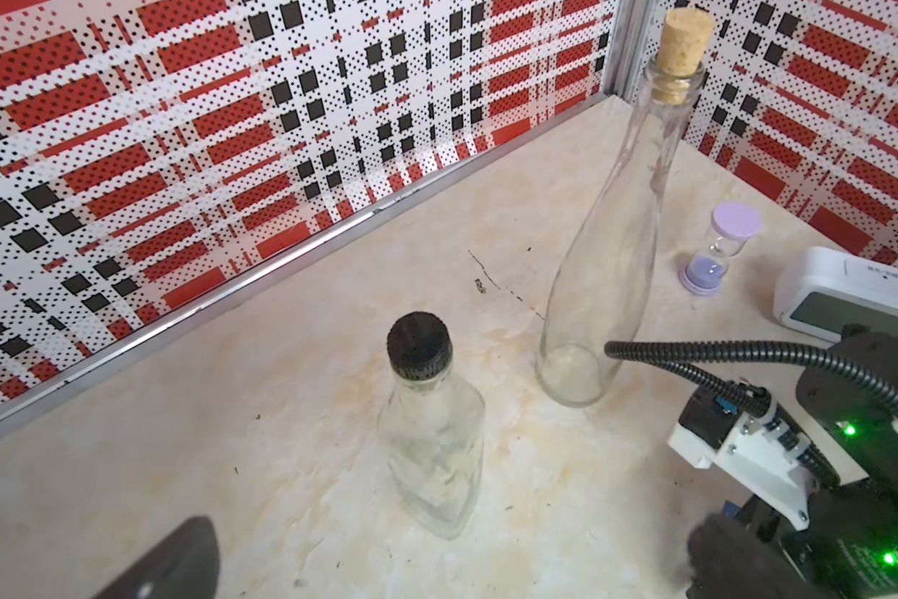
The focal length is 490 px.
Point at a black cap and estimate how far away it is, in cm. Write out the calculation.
Location: (419, 336)
Edge pixels: (387, 353), (449, 338)
Span in pixels = sqrt((449 - 387)^2 + (353 - 338)^2) = 64 px
True span ≈ 2.8 cm
Depth = focal length * true span / span in pixels = 490 * 2.8 / 64 = 21.4 cm
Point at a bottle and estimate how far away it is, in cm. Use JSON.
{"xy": [598, 300], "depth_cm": 36.0}
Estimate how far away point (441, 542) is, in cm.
41.0
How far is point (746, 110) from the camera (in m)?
0.66
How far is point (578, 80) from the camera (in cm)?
76.0
